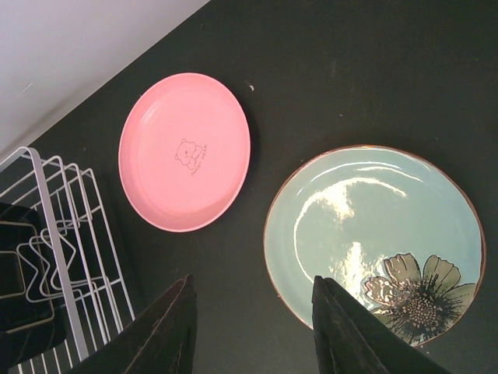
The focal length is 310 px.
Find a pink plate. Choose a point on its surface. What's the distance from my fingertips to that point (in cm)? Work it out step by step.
Where the fingertips would meet: at (254, 294), depth: about 9.6 cm
Pink plate: at (185, 143), depth: about 40.6 cm
Forward = object depth - fingertip depth = 40.6 - 9.6 = 31.0 cm
Right of the fingertips: about -8.3 cm
Down from the fingertips: about -9.2 cm
Total distance = sqrt(forward^2 + right^2 + down^2) = sqrt(31.0^2 + (-8.3)^2 + (-9.2)^2) = 33.4 cm
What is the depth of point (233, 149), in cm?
37.4
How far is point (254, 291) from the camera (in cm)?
36.1
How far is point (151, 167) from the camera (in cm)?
42.5
